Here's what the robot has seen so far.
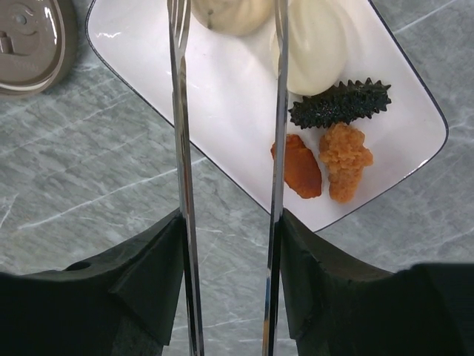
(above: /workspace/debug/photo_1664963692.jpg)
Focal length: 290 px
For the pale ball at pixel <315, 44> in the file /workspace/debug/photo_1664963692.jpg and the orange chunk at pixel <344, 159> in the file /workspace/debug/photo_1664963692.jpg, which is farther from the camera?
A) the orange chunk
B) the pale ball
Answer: A) the orange chunk
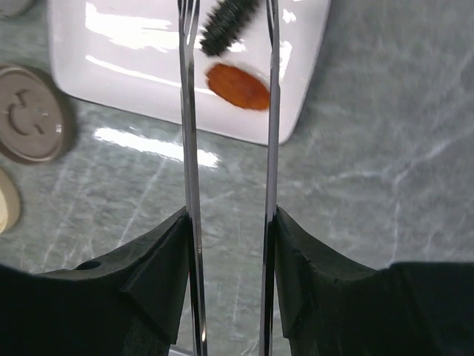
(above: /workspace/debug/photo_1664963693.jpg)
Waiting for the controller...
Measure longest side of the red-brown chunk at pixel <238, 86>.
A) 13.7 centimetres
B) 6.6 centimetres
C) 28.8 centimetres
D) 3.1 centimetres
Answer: B) 6.6 centimetres
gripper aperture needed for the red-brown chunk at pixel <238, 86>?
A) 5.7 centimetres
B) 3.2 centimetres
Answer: B) 3.2 centimetres
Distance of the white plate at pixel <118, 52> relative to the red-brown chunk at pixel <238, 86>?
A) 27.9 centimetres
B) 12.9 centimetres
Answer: B) 12.9 centimetres
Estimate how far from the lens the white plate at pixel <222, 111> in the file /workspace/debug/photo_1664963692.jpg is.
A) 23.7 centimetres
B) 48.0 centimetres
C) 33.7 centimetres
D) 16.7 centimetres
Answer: A) 23.7 centimetres
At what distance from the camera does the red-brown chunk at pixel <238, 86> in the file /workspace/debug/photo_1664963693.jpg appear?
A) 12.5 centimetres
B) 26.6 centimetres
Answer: B) 26.6 centimetres
